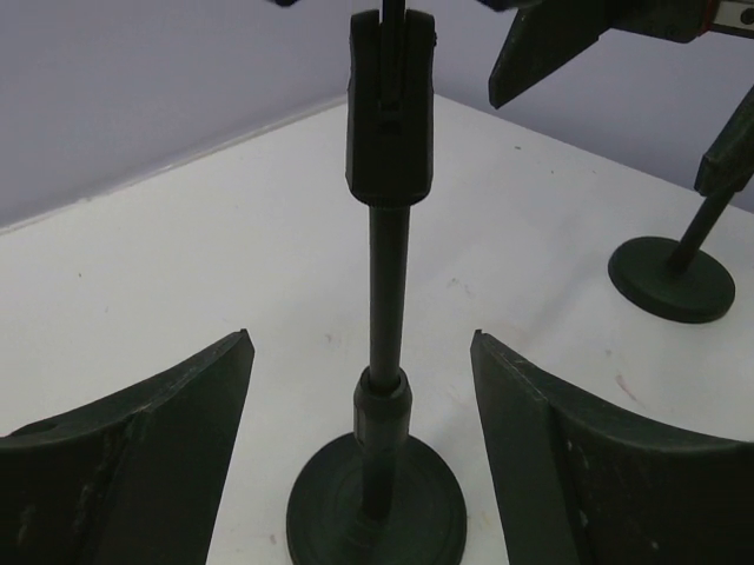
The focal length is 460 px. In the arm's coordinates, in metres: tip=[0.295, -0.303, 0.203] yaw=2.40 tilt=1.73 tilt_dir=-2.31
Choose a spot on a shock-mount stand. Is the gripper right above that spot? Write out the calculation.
Shock-mount stand: pixel (375, 500)
Spot straight below the gripper: (360, 346)
Offset right in the image ~ 0.006 m
Offset up in the image ~ 0.014 m, ignoring height (the point only appears below the landing spot because of the viewpoint)
Image right, in the arm's axes = (cos(yaw), sin(yaw)) = (cos(2.40), sin(2.40)) = (-0.737, 0.675)
Image up, in the arm's axes = (-sin(yaw), cos(yaw)) = (-0.675, -0.737)
Move = offset right * image right + offset up * image up = 0.006 * (-0.737, 0.675) + 0.014 * (-0.675, -0.737) = (-0.014, -0.006) m
Goal = tip + move = (0.295, -0.303) + (-0.014, -0.006) = (0.281, -0.309) m
Distance to move = sqrt((-0.014)**2 + (-0.006)**2) = 0.015 m
Lined up (within 0.02 m)? 0.015 < 0.02, so yes
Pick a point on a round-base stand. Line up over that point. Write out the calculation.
Round-base stand: pixel (698, 294)
Spot straight below the gripper: (360, 346)
Offset right in the image ~ 0.299 m
Offset up in the image ~ 0.208 m
Image right, in the arm's axes = (cos(yaw), sin(yaw)) = (cos(2.40), sin(2.40)) = (-0.737, 0.675)
Image up, in the arm's axes = (-sin(yaw), cos(yaw)) = (-0.675, -0.737)
Move = offset right * image right + offset up * image up = 0.299 * (-0.737, 0.675) + 0.208 * (-0.675, -0.737) = (-0.361, 0.049) m
Goal = tip + move = (0.295, -0.303) + (-0.361, 0.049) = (-0.066, -0.254) m
Distance to move = sqrt((-0.361)**2 + 0.049**2) = 0.364 m
Already lined up (within 0.02 m)? 0.364 >= 0.02, so no
